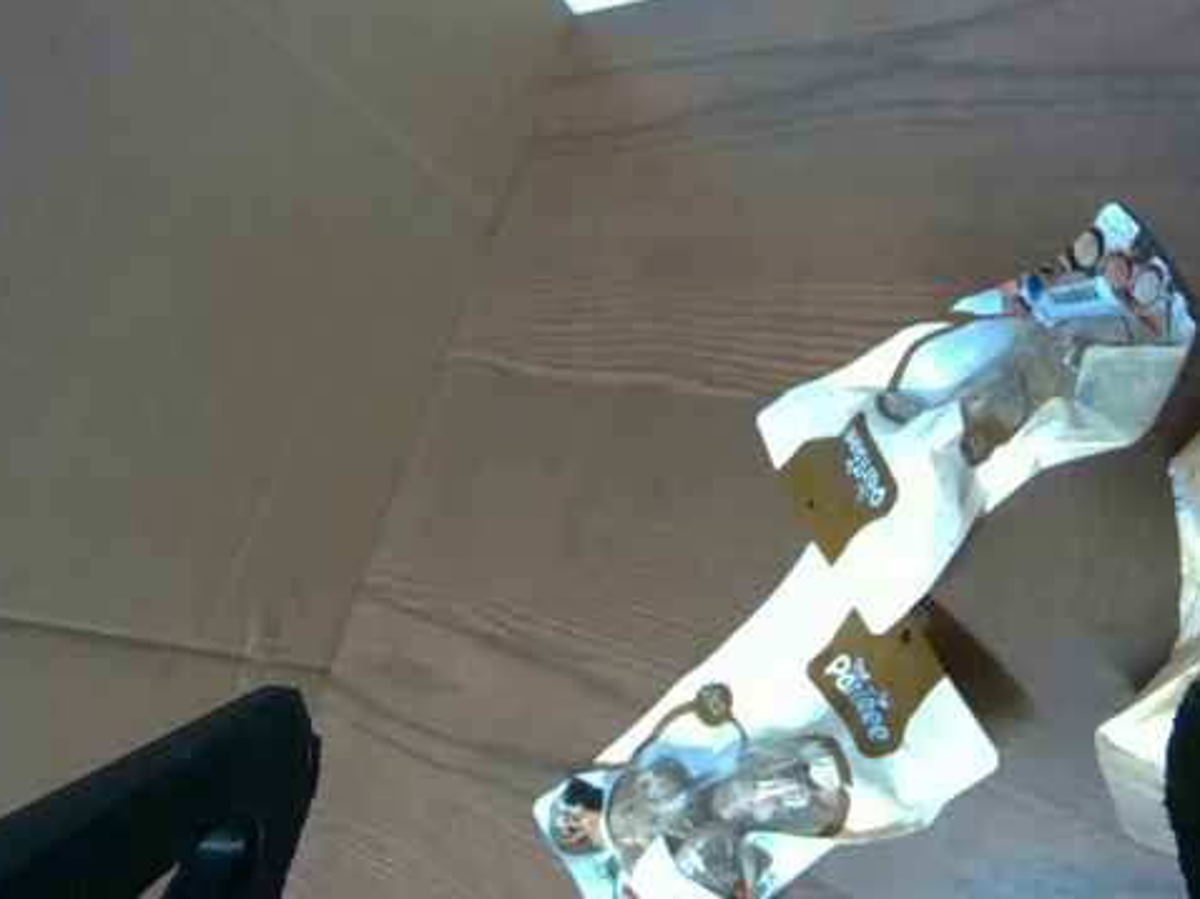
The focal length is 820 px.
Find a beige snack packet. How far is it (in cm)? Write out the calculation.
Pixel: (1020, 385)
Opposite edges: (806, 529), (1187, 300)
Span in the image = √((1187 - 806)² + (529 - 300)²) = 445 px
Physical span ≈ 21.2 cm
Distance = focal length · physical span / span in the image = 820 · 21.2 / 445 = 39.1 cm
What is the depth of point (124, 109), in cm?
46.7
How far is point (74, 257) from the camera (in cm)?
45.3
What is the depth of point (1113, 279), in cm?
40.8
